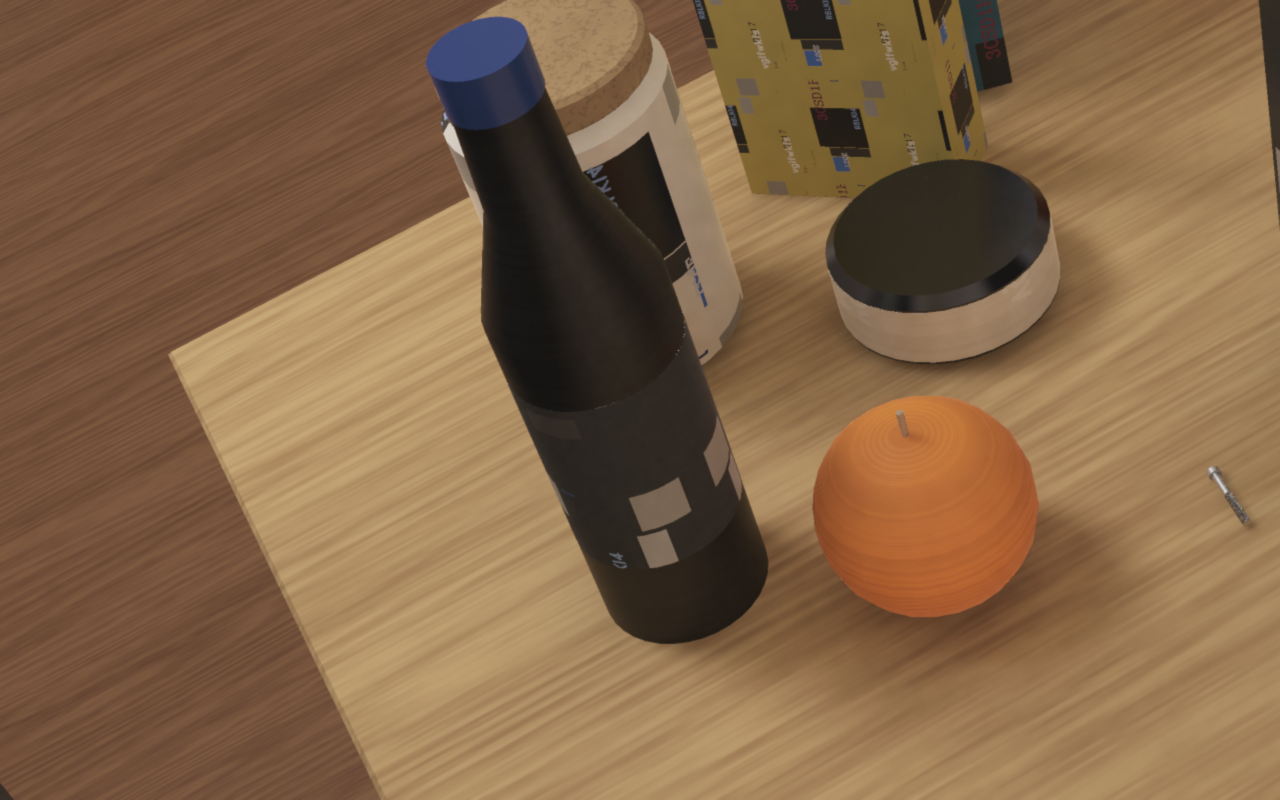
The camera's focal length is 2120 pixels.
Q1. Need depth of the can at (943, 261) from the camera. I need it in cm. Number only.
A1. 77.7

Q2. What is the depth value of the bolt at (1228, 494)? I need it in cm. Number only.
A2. 70.4

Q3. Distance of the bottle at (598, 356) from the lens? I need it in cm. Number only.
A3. 63.8

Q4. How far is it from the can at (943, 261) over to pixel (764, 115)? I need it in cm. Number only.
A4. 12.0

